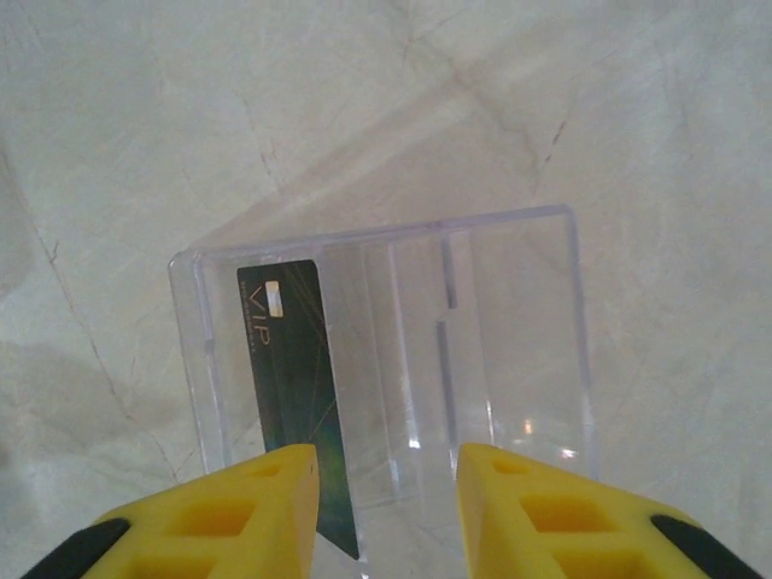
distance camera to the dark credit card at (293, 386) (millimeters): 145
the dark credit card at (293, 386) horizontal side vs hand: left
